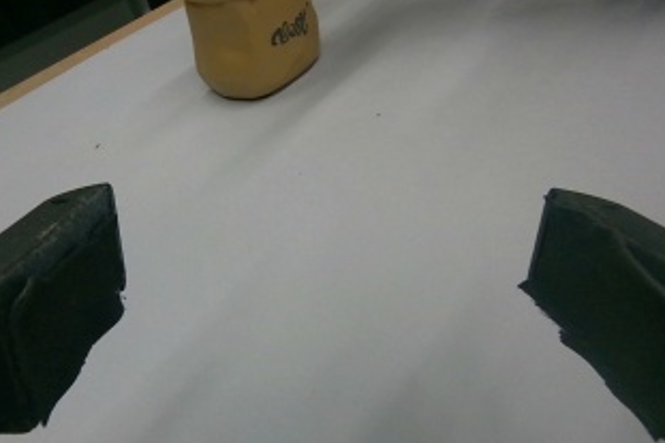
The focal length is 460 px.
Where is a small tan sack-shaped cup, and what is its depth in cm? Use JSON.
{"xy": [251, 11], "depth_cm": 25.8}
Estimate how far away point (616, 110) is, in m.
0.22
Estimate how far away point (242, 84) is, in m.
0.28
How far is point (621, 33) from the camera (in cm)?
26.3
